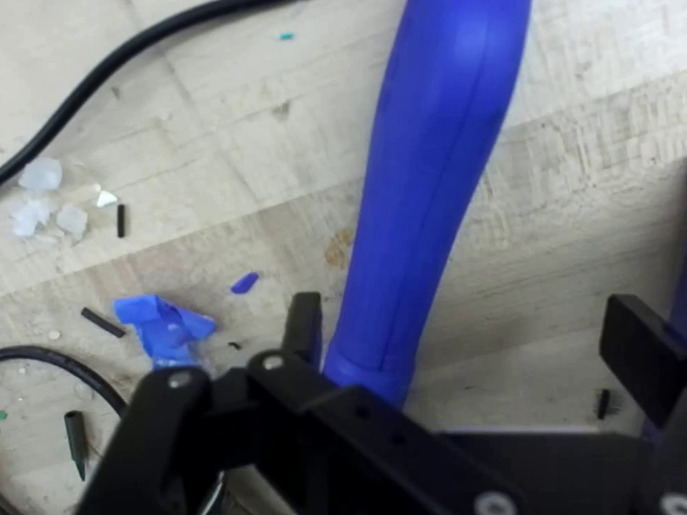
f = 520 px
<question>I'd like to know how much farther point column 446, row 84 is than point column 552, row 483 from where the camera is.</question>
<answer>2.2 in</answer>
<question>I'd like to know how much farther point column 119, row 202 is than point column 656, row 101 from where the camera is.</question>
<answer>1.3 in</answer>
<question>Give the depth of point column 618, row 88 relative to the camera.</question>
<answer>7.2 in</answer>
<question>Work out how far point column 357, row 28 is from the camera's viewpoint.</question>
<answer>7.2 in</answer>
